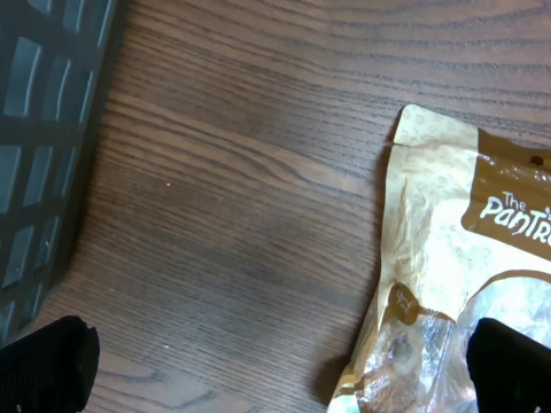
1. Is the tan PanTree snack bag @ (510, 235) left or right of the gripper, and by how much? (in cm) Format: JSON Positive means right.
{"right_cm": 12.7}
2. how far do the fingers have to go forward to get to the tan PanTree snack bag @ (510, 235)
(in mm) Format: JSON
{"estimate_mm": 98}
